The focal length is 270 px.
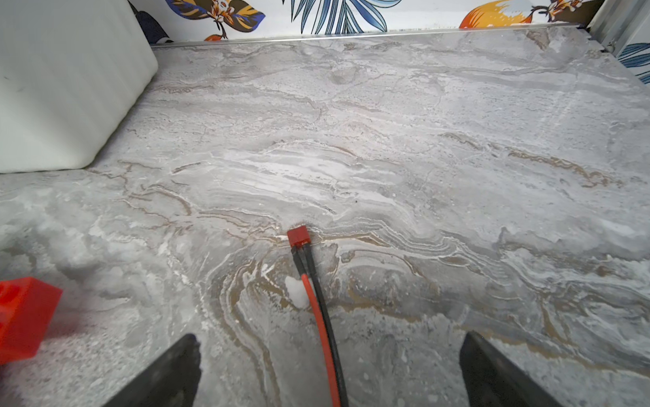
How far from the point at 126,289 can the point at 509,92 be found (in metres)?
0.360

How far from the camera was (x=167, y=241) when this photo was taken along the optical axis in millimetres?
190

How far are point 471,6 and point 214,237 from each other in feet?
1.319

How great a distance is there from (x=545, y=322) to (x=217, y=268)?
19.2 centimetres

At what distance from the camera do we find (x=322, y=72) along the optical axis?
1.017 ft

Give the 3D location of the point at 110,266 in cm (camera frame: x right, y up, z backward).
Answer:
(-14.2, -3.9, -18.2)

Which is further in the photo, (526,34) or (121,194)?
(526,34)

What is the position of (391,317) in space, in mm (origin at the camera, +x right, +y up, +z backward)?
(37, -59, -148)

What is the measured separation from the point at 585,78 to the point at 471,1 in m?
0.161

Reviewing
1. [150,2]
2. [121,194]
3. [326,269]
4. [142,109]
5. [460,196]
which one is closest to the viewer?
[326,269]

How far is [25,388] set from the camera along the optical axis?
0.475 ft

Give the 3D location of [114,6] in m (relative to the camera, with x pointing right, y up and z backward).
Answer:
(-0.199, 0.175, -0.254)

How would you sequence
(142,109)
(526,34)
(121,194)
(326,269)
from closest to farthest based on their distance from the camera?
1. (326,269)
2. (121,194)
3. (142,109)
4. (526,34)

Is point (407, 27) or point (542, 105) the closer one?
point (542, 105)

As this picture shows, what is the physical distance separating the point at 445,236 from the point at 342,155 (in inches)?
4.01

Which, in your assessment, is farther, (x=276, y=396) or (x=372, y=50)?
(x=372, y=50)

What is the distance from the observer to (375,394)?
12.9 centimetres

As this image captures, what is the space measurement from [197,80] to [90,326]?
0.257 meters

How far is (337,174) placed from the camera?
21.3cm

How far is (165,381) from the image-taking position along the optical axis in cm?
7.8

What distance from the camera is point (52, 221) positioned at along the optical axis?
21.0 centimetres

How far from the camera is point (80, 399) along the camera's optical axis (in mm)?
140

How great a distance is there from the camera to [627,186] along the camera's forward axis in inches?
7.27
